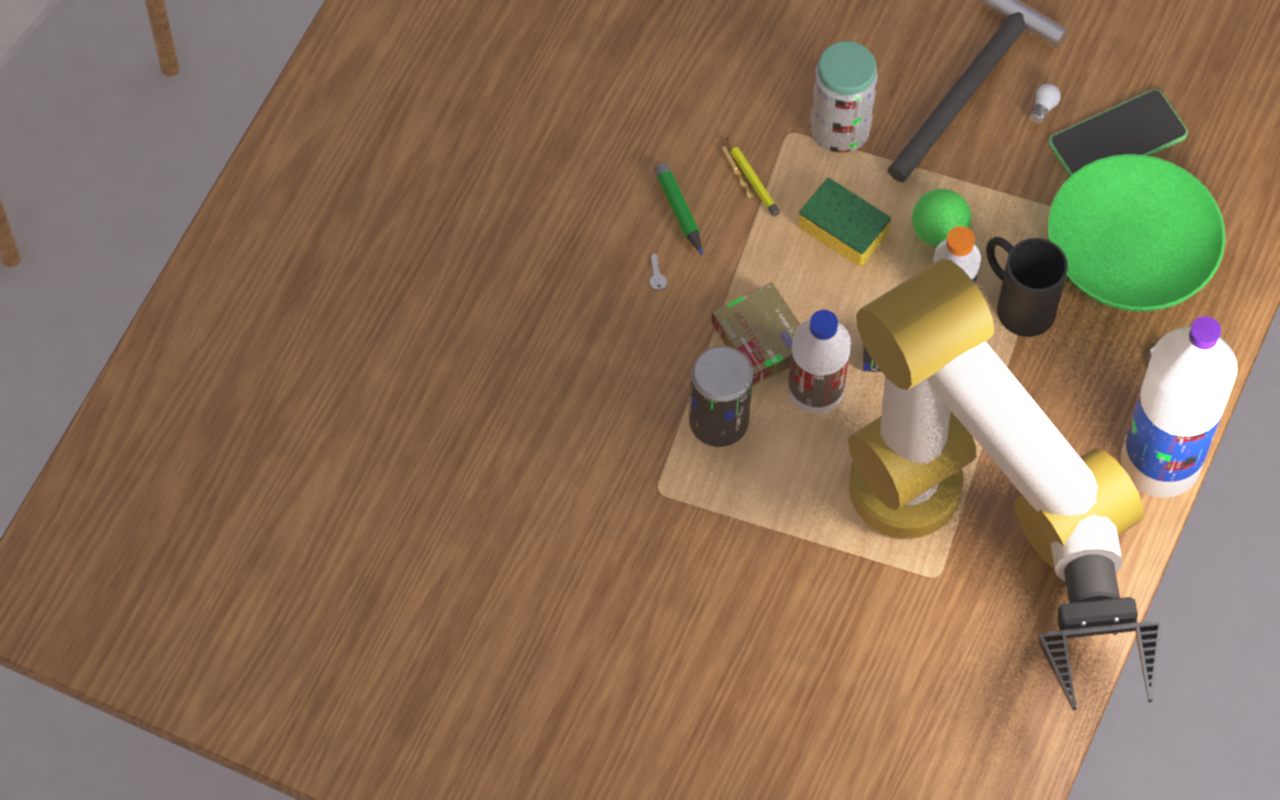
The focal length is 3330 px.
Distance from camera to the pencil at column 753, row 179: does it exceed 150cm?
yes

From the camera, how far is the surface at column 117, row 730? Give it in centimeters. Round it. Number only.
443

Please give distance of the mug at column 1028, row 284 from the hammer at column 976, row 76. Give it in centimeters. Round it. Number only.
26

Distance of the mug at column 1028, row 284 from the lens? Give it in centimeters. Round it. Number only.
371

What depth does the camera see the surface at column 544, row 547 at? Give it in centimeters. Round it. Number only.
358

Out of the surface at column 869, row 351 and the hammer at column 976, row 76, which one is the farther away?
hammer at column 976, row 76

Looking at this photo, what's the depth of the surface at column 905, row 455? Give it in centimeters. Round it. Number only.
346

